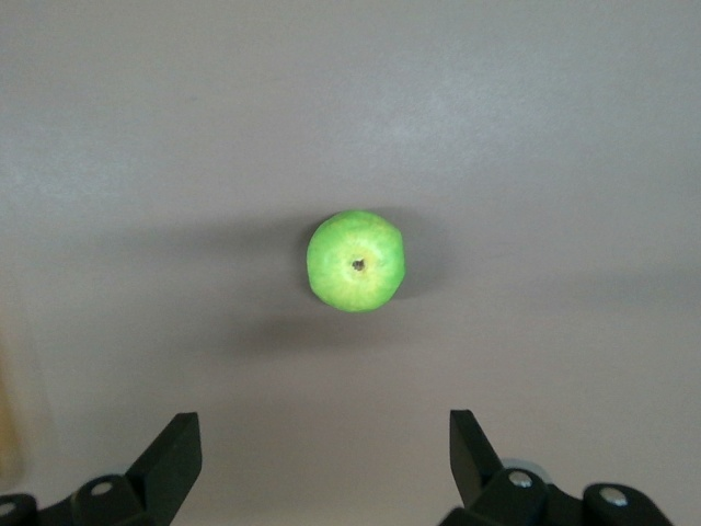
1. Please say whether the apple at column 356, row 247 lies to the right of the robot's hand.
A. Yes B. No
A
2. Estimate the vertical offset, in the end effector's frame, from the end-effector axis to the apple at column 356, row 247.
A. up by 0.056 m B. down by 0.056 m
A
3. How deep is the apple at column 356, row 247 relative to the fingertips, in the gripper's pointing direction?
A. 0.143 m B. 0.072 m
A
